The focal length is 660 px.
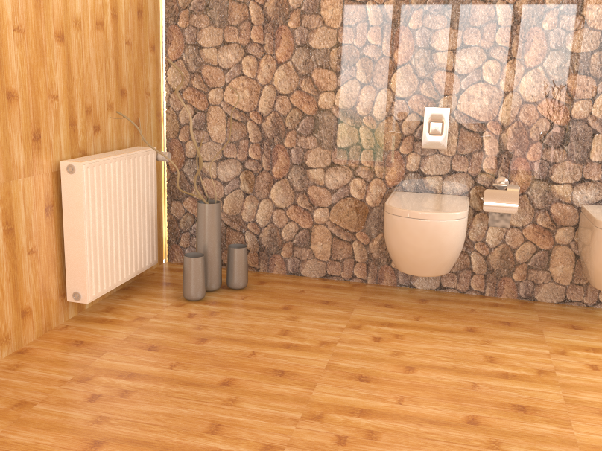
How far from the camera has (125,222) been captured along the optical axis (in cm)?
301

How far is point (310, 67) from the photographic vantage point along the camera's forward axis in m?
3.34

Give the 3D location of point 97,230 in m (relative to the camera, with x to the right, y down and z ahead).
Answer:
(-0.87, 0.02, 2.78)

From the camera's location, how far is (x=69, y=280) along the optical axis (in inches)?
108

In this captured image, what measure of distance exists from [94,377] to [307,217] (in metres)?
1.54

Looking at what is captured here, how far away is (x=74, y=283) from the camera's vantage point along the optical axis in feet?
9.01

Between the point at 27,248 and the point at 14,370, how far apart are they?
0.48m

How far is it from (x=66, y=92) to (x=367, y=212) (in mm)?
1571

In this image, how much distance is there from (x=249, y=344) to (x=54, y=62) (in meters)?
1.37

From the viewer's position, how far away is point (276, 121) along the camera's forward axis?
3.44 metres

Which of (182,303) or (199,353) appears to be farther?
(182,303)

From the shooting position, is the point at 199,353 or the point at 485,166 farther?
the point at 485,166

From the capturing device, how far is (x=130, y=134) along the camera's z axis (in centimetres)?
326

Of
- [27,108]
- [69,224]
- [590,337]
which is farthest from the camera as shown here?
[590,337]

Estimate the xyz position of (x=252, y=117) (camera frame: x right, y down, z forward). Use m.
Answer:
(-0.26, -0.57, 3.46)

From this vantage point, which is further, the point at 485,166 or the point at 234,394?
the point at 485,166

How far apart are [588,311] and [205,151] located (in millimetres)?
2094

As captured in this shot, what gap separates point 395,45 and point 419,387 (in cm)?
169

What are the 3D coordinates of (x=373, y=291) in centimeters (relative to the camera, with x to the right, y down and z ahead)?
(37, 34, 340)

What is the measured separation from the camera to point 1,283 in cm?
238

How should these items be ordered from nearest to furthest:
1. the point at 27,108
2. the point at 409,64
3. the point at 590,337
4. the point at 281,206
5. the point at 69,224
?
the point at 27,108, the point at 69,224, the point at 590,337, the point at 409,64, the point at 281,206

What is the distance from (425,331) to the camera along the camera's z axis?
2.88 meters

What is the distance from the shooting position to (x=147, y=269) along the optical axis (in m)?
3.28
